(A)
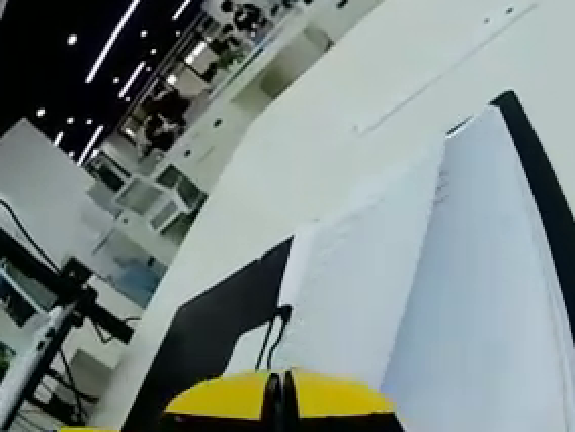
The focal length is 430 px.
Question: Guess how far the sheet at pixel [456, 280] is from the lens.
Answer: Around 8.2 inches

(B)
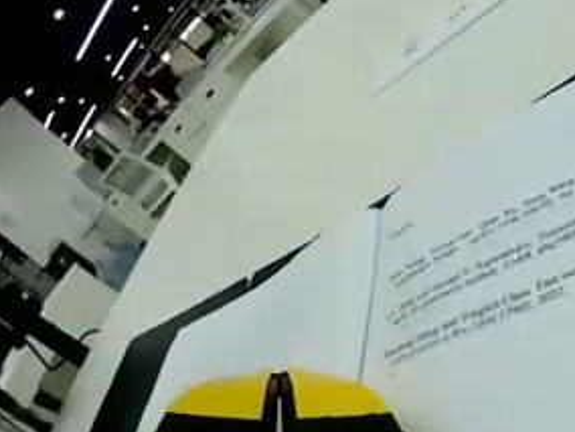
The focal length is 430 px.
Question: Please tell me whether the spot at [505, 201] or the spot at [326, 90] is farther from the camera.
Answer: The spot at [326, 90]

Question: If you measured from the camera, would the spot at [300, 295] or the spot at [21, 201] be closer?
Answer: The spot at [300, 295]

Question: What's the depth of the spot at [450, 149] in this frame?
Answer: Around 6.9 inches

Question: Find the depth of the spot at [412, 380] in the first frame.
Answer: Around 7.3 inches

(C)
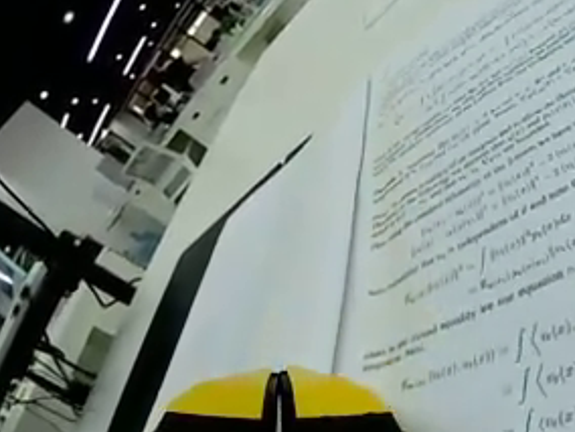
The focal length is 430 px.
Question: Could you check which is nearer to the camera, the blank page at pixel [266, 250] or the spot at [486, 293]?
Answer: The spot at [486, 293]

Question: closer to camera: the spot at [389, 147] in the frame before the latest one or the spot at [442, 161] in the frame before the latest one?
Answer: The spot at [442, 161] in the frame before the latest one

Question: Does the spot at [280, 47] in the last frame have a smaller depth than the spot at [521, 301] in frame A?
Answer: Nope

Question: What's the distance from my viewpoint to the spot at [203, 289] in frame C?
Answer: Around 12.1 inches

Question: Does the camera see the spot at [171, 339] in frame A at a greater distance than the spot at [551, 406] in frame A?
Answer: Yep

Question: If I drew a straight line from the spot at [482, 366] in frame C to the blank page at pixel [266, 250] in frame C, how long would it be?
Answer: Around 6.7 inches

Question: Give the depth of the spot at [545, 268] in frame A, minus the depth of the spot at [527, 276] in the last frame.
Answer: 3.1 inches

